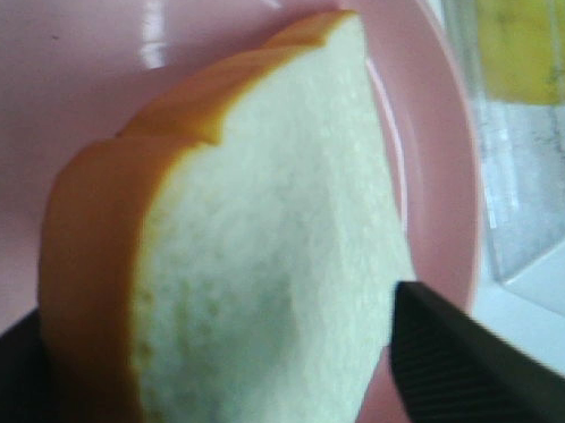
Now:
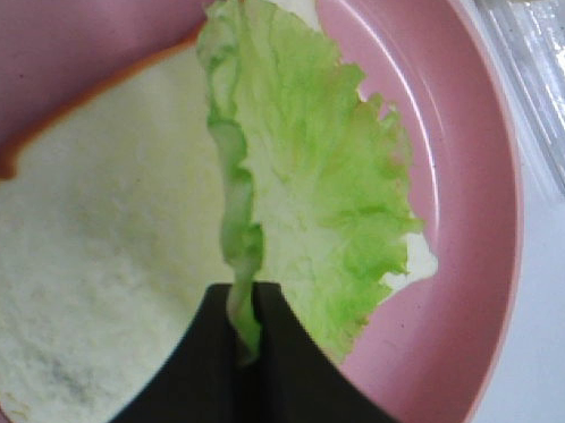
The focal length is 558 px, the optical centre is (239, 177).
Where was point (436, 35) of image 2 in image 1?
[435, 109]
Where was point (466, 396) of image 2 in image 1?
out of view
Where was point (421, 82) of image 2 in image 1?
[411, 147]
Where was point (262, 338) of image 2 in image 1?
on the gripper
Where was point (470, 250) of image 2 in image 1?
hidden
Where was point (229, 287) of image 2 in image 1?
on the gripper
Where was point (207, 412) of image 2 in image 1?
on the gripper
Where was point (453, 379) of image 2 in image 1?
out of view
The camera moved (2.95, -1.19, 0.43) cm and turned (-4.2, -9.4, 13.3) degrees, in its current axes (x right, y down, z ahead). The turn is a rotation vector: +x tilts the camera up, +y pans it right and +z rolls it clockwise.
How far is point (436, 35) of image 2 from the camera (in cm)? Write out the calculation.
Same point in image 1: (435, 109)
Lens distortion: small
Corrected for the turn = (435, 109) rotated by (4.2, 9.4, -13.3) degrees = (520, 2)
Disparity in x = 520 − 436 = 84 px
Pixels from centre = 520 − 239 = 281 px
Depth = (focal length × move right − pixels from centre × move ahead) ÷ disparity = (558 × 2.95 − 281 × 0.43) ÷ 84 = (1646.1 − 120.83) ÷ 84 = 1525.27 ÷ 84 = 18.2 cm
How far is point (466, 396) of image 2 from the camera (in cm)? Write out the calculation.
Same point in image 1: out of view, so can't triangulate
Depth ≈ 19.2 cm
